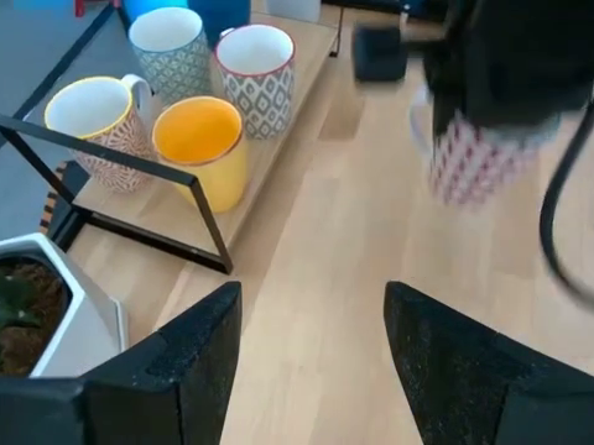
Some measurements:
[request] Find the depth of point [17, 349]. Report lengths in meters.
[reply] Point [17, 349] sits about 0.286 meters away.
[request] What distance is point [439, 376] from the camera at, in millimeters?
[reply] Around 77 millimeters.
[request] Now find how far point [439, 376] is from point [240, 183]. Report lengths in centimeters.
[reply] Estimated: 36.0 centimeters.
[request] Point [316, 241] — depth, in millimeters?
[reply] It's 476 millimeters away.
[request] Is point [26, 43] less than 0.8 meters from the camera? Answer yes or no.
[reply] no
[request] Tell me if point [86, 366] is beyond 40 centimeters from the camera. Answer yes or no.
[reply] no
